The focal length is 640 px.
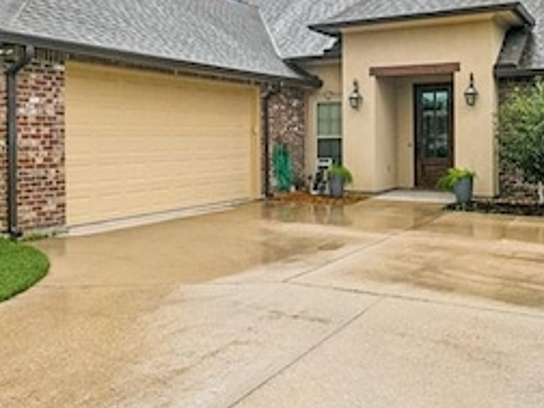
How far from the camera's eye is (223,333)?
5.19 metres

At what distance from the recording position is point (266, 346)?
489 cm

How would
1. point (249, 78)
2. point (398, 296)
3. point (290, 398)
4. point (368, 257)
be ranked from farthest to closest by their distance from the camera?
1. point (249, 78)
2. point (368, 257)
3. point (398, 296)
4. point (290, 398)

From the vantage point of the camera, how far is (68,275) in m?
7.25

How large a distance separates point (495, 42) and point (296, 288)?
9.44 meters

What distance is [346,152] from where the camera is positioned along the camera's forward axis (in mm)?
15083

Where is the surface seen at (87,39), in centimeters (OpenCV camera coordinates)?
(-292, -261, 990)

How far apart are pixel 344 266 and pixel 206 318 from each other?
2.50 m

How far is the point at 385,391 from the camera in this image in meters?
4.08

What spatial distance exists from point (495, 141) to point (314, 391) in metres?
10.8

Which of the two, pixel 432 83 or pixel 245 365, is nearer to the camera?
pixel 245 365

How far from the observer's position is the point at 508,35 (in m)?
14.6

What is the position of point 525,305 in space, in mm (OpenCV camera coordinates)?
(2325, 912, 6007)

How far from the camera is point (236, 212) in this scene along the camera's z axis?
12615mm

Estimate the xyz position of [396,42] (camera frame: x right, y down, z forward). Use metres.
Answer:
(2.78, -3.65, 14.12)

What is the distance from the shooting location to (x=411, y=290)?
6517mm

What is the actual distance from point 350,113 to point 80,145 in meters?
6.81

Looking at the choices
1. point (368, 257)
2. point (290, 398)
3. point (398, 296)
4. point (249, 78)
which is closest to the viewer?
point (290, 398)

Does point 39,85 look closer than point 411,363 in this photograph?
No

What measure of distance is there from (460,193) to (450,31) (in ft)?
11.9

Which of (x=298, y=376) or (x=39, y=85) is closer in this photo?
(x=298, y=376)

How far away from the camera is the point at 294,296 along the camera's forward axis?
628 centimetres

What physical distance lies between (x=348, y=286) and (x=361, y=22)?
8.71 meters
